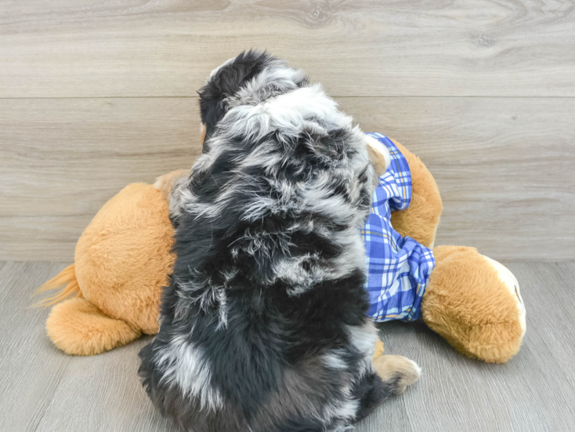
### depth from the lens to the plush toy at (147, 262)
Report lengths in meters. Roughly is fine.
0.64 meters, roughly.

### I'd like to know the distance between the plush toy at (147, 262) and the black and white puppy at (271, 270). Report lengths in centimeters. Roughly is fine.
Approximately 16 centimeters.

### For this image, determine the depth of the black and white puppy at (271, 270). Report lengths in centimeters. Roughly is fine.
About 52 centimeters from the camera.

